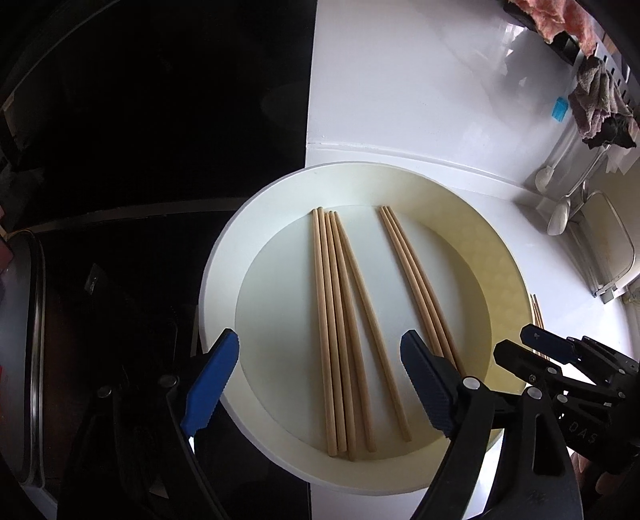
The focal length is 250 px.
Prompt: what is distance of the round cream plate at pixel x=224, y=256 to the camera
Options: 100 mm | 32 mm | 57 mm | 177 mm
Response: 177 mm

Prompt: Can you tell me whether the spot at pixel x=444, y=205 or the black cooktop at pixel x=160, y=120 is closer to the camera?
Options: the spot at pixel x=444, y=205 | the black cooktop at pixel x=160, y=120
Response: the black cooktop at pixel x=160, y=120

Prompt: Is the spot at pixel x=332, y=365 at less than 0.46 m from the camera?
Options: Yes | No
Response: Yes

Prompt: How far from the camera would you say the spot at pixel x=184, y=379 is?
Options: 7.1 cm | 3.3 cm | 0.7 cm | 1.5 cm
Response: 7.1 cm

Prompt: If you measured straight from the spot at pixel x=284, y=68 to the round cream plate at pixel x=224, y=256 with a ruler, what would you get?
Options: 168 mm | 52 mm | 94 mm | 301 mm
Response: 168 mm

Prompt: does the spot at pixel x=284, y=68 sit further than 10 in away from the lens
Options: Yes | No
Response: No

